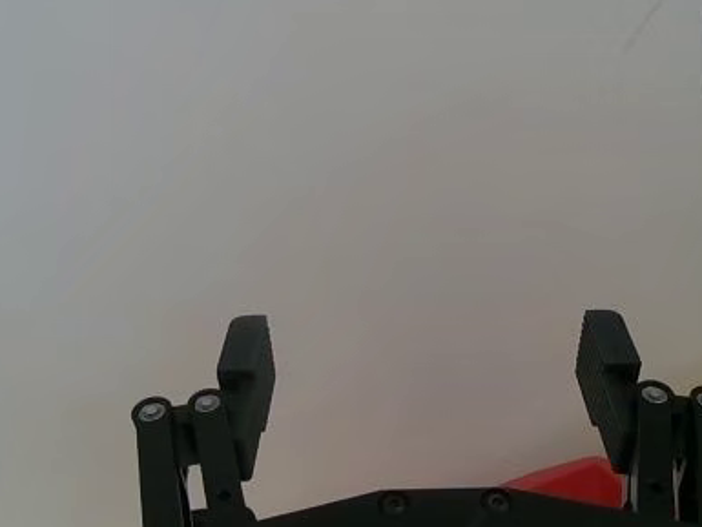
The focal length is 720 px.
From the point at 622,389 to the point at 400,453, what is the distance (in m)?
0.421

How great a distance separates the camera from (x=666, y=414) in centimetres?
14.3

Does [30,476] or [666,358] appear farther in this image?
[666,358]

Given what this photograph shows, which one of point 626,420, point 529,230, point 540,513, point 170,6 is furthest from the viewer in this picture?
point 529,230

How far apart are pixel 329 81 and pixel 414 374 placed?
0.747 feet

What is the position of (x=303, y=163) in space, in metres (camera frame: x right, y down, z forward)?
(-0.030, -0.065, 0.470)

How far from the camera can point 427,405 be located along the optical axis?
1.824ft

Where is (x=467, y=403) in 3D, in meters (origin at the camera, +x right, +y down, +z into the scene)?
(0.094, 0.113, 0.569)

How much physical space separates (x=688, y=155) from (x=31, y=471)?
527mm

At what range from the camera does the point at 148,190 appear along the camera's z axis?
0.448m

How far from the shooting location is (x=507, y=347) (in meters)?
0.571

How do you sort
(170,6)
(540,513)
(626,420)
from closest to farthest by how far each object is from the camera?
(540,513) < (626,420) < (170,6)

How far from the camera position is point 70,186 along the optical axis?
43.5cm

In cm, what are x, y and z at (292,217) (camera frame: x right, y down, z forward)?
(-3.8, -3.0, 48.3)

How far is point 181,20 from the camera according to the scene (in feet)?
1.389

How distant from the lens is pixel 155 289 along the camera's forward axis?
469mm

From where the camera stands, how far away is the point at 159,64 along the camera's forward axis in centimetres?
42.7

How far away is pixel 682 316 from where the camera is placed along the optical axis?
61.2 cm

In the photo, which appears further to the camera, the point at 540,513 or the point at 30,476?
the point at 30,476

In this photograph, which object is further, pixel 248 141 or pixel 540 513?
pixel 248 141

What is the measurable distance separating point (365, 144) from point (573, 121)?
0.160 meters

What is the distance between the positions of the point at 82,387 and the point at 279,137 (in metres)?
0.202

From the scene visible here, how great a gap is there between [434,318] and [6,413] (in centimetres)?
29.4
